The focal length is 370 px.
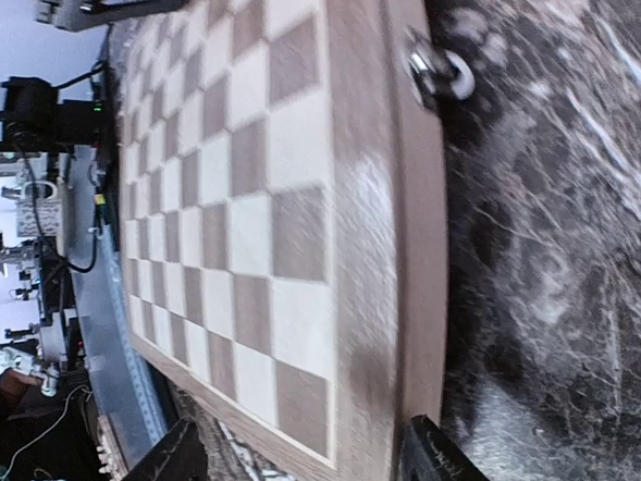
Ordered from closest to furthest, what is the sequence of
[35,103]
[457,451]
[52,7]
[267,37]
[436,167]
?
[457,451]
[436,167]
[267,37]
[52,7]
[35,103]

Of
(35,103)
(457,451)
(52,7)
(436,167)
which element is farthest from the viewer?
(35,103)

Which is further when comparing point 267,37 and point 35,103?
point 35,103

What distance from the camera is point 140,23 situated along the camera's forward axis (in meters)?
0.34

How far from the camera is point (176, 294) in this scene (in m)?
0.22

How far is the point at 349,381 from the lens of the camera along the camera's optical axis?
0.11 metres

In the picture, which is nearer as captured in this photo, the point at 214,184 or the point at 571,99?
the point at 571,99

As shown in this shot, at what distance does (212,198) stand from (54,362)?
1.03m

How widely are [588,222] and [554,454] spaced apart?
7.1cm

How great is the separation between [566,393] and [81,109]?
1.780ft

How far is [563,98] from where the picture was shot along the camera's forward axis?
86mm

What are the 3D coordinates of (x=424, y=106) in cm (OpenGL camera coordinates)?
(3.0, 3.8, -9.9)

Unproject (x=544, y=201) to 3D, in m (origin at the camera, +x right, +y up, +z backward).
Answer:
(0.064, 0.011, -0.093)

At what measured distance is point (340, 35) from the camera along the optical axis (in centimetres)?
10.6

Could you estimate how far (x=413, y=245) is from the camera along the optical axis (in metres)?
0.10

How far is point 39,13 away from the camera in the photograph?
16.3 centimetres

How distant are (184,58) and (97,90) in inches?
14.62

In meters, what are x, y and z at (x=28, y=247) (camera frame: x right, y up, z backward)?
(-2.395, -0.046, -2.418)

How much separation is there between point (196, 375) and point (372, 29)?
198 millimetres

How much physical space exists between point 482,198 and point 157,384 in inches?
13.51

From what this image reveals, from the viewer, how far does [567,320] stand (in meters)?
0.09

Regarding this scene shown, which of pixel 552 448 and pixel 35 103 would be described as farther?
pixel 35 103

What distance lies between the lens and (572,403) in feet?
0.28
